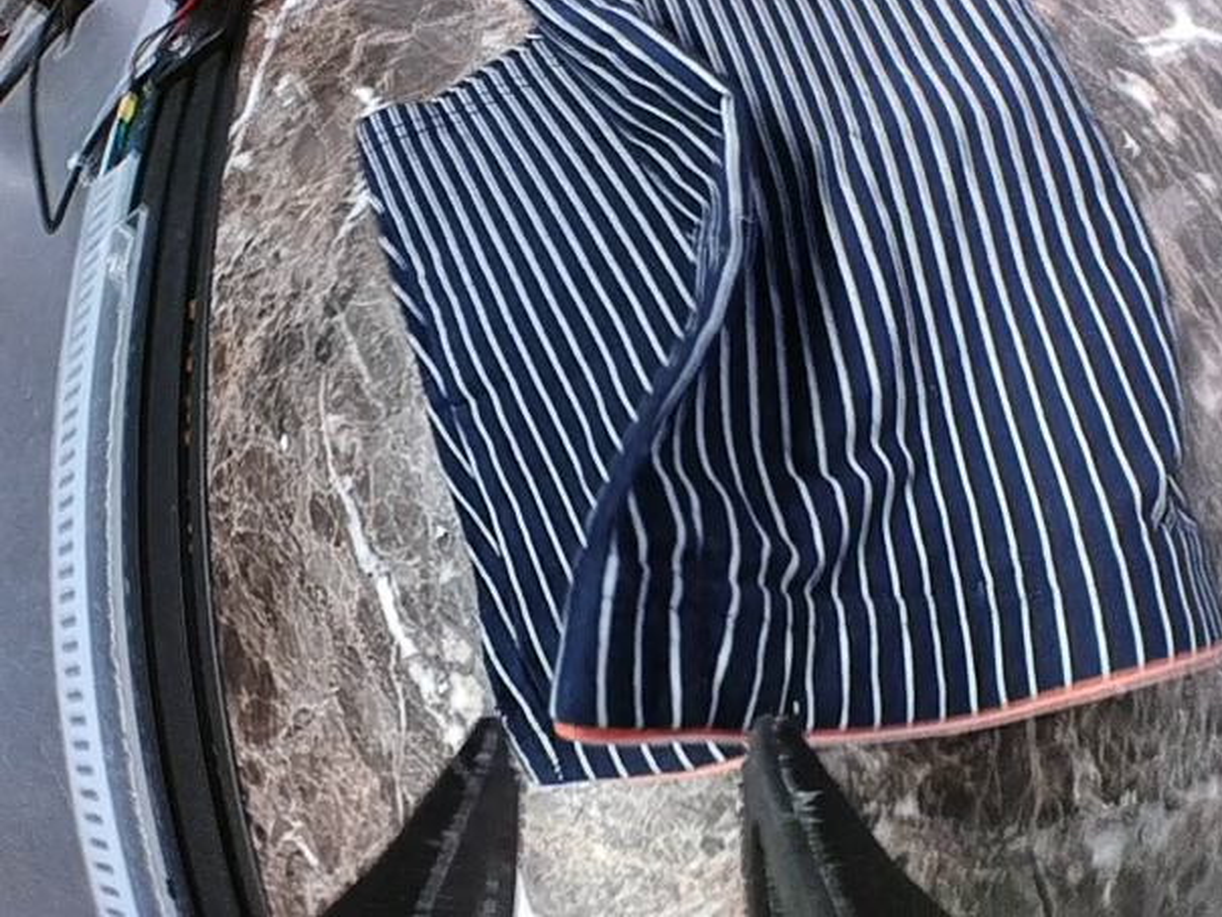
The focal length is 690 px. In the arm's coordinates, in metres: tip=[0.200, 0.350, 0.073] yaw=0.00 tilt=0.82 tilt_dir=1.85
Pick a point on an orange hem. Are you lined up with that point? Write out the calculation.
Orange hem: pixel (891, 723)
Going straight down, the gripper lands at: (702, 742)
Error right in the image ≈ 0.042 m
Error up in the image ≈ 0.003 m
Image right, in the arm's axes = (cos(yaw), sin(yaw)) = (cos(0.00), sin(0.00)) = (1.000, 0.000)
Image up, in the arm's axes = (-sin(yaw), cos(yaw)) = (0.000, 1.000)
Move = error right × image right + error up × image up = 0.042 × (1.000, 0.000) + 0.003 × (0.000, 1.000) = (0.042, 0.003) m
Goal = tip + move = (0.200, 0.350) + (0.042, 0.003) = (0.242, 0.353) m
Distance to move = √(0.042² + 0.003²) = 0.042 m
Lined up (within 0.02 m)? 0.042 ≥ 0.02, so no
